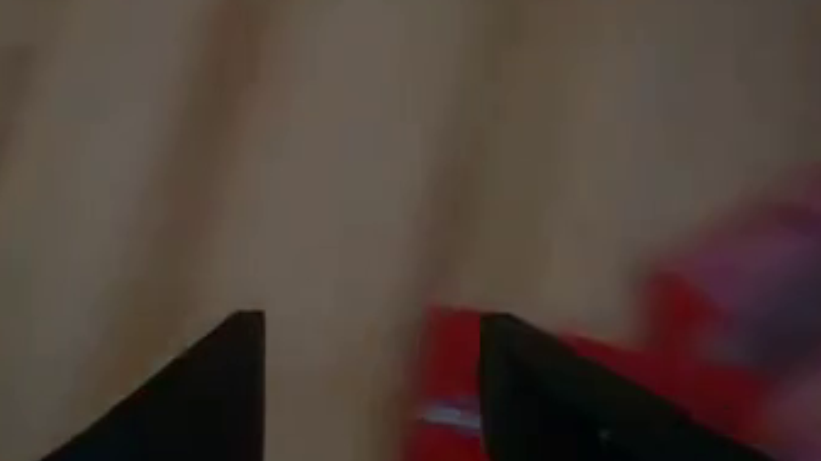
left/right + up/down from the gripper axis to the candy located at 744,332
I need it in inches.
right by 5 inches; down by 3 inches
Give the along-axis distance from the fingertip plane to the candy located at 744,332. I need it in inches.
5 inches
